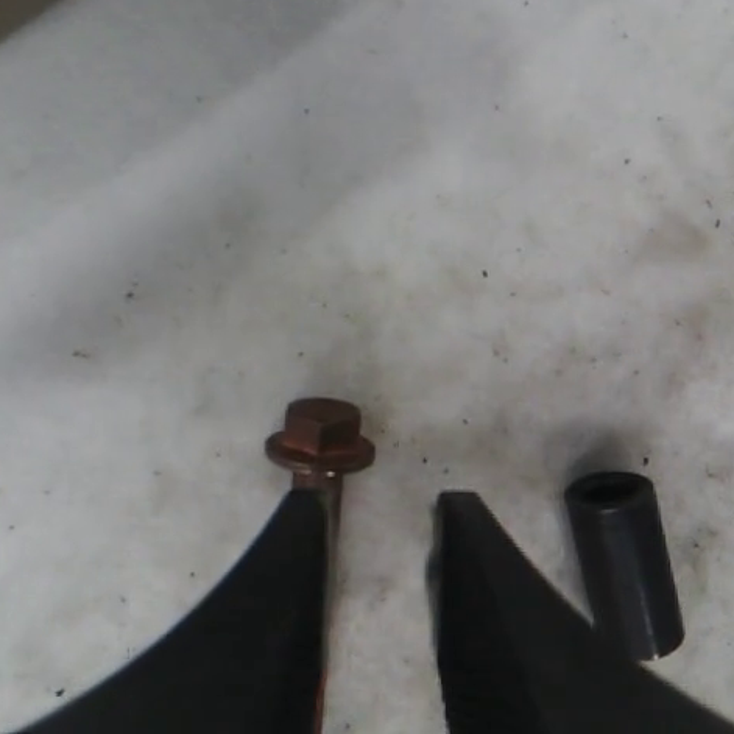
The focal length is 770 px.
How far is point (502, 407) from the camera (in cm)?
15.9
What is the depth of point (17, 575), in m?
0.14
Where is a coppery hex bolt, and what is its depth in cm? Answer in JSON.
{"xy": [320, 444], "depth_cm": 13.6}
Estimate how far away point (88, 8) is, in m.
0.13
